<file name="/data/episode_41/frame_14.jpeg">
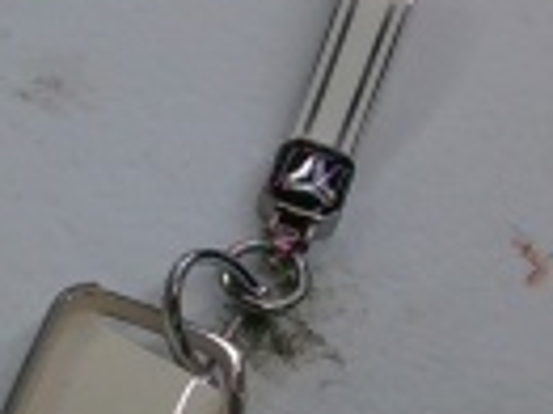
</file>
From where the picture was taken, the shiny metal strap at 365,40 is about 0.207 m away.
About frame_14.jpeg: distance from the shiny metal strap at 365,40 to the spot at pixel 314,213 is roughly 0.046 m
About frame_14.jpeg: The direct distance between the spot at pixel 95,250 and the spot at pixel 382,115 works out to 0.074 m.
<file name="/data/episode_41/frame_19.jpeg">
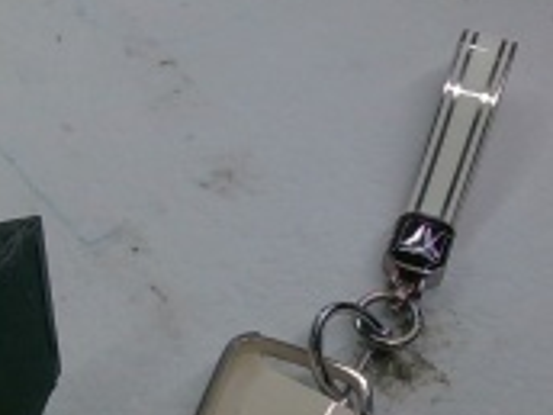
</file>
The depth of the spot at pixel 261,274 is 0.186 m.
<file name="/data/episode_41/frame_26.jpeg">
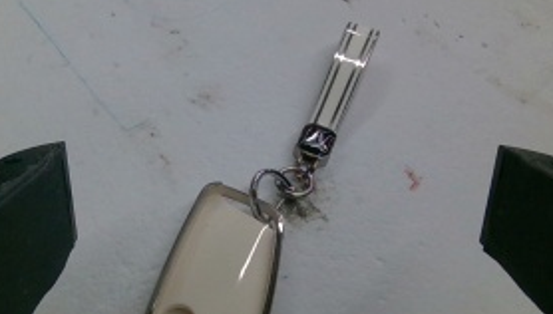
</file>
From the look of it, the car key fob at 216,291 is 0.149 m from the camera.
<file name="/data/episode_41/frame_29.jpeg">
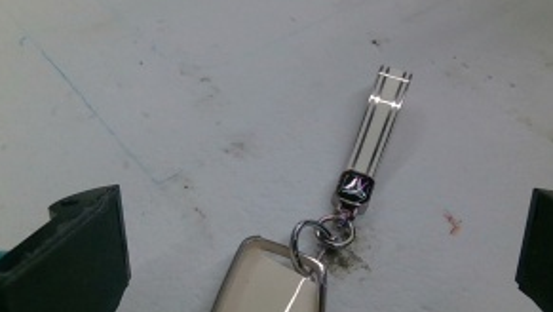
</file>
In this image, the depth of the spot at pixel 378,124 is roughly 0.205 m.
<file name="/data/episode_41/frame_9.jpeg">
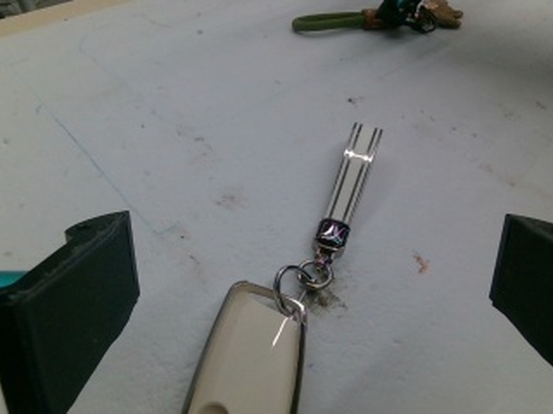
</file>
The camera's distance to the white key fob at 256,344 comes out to 0.147 m.
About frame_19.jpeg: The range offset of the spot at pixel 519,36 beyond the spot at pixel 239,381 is 0.095 m.
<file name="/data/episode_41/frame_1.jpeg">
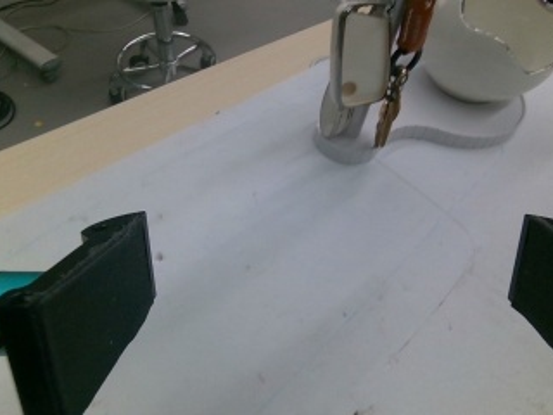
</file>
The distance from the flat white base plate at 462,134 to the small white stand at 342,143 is 0.118 m.
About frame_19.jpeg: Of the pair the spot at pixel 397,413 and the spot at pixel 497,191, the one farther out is the spot at pixel 497,191.
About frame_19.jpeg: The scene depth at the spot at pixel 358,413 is 0.151 m.
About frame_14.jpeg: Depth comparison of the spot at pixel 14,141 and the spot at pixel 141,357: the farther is the spot at pixel 14,141.
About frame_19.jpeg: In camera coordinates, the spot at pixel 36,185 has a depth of 0.205 m.
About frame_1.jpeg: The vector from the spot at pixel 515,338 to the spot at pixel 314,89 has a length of 0.273 m.
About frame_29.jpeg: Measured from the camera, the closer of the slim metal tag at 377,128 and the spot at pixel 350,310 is the spot at pixel 350,310.
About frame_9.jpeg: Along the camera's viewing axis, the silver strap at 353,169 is 0.212 m out.
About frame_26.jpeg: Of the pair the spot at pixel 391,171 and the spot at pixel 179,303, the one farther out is the spot at pixel 391,171.
